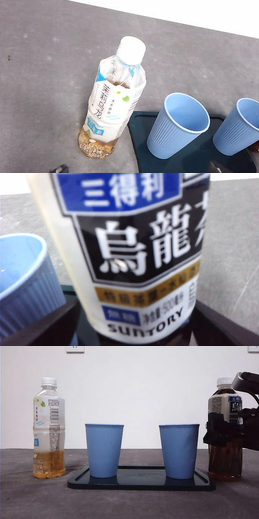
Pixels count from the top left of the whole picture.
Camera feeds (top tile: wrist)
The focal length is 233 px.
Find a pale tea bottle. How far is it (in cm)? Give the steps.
Pixel: (112, 106)
Edge pixels: (91, 91), (135, 104)
Span in pixels = √((135 − 91)² + (104 − 91)²) = 46 px
Physical span ≈ 6.1 cm
Distance from the camera = focal length × physical span / span in pixels = 233 × 6.1 / 46 = 30.9 cm
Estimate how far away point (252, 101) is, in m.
0.47
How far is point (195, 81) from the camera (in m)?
0.64
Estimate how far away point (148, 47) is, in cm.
66.6
